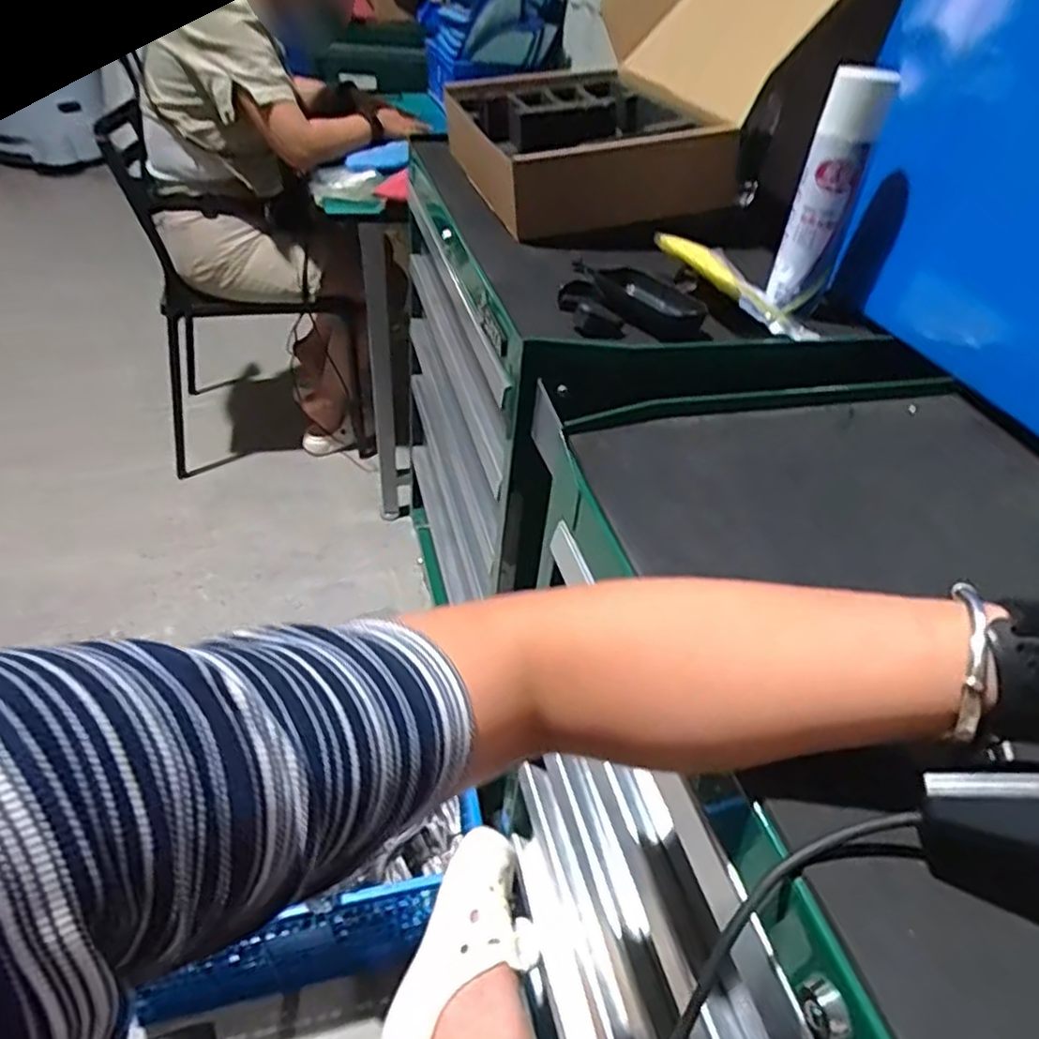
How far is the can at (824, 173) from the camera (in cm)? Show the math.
Edge pixels: (872, 67), (783, 309)
Physical span ≈ 22.9 cm
Apparent span = √((872 − 783)² + (309 − 67)²) = 258 px
Focal length ≈ 690 px
Distance = focal length × physical span / apparent span = 690 × 22.9 / 258 = 61.2 cm
